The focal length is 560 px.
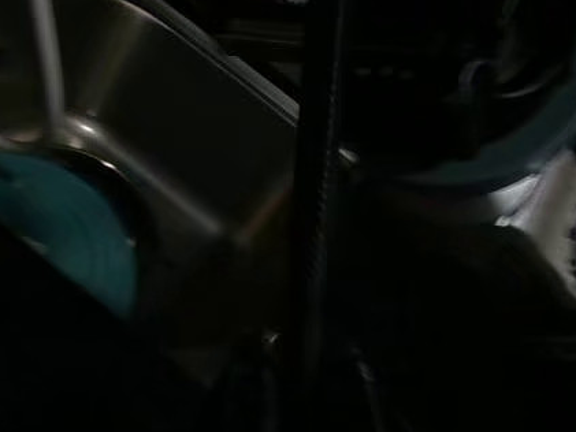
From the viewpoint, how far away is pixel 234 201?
0.686 metres

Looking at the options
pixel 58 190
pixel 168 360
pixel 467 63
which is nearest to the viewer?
pixel 467 63

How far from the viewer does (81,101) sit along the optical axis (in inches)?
24.42

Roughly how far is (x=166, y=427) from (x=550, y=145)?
14.4 centimetres

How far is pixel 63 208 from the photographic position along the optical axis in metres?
0.487

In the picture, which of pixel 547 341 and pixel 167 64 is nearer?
pixel 547 341

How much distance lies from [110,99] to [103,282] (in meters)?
0.245

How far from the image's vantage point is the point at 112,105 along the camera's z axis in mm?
635

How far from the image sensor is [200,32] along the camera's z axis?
62.5cm

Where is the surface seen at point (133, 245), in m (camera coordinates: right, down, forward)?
(-0.149, 0.029, 0.531)

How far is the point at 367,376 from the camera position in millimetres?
84

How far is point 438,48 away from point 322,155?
59 millimetres

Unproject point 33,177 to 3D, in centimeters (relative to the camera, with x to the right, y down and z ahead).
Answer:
(-22.2, -3.5, 47.7)

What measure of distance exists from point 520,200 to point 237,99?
1.556 ft

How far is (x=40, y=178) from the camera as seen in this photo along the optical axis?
48.3 centimetres

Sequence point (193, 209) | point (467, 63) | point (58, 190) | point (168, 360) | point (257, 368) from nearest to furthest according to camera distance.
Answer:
point (257, 368)
point (467, 63)
point (168, 360)
point (58, 190)
point (193, 209)

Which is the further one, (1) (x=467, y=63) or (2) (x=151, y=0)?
(2) (x=151, y=0)

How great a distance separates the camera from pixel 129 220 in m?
0.534

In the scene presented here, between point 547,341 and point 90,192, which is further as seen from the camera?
point 90,192

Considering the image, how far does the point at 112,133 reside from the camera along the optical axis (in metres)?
0.657

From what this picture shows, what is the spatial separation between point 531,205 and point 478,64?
0.093 meters

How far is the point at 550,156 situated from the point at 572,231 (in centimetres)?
7.9

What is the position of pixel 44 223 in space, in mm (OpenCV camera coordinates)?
(-209, 6, 467)
